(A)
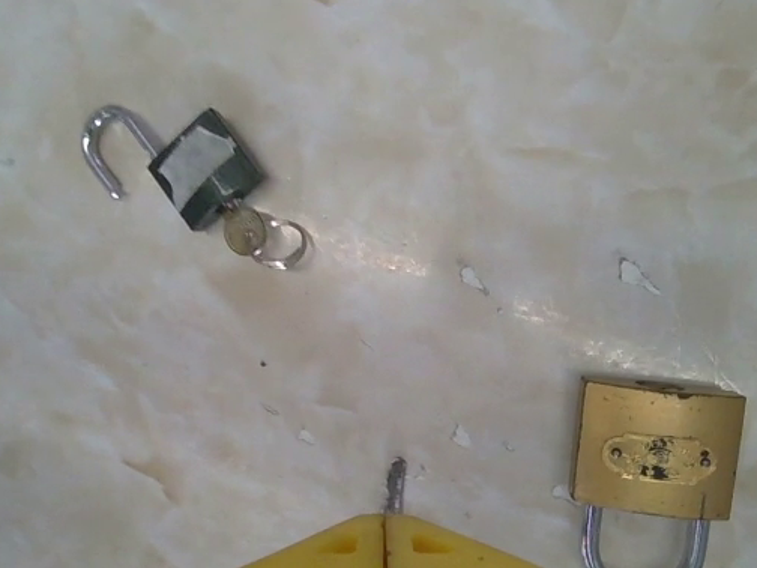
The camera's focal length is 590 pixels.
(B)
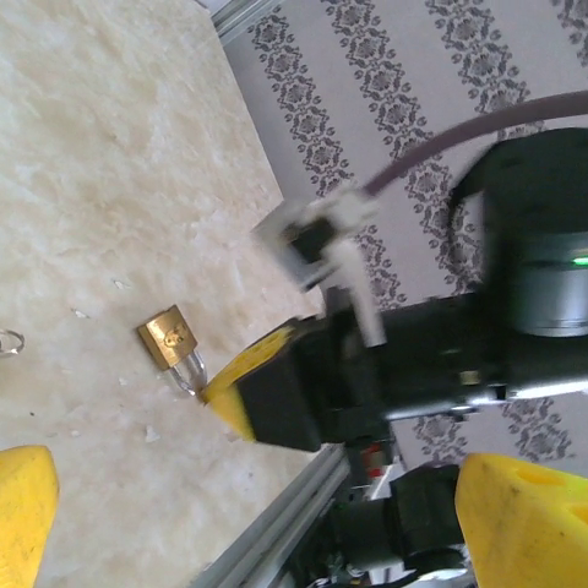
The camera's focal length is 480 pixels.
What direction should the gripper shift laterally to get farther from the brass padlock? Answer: right
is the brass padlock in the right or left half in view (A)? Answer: right
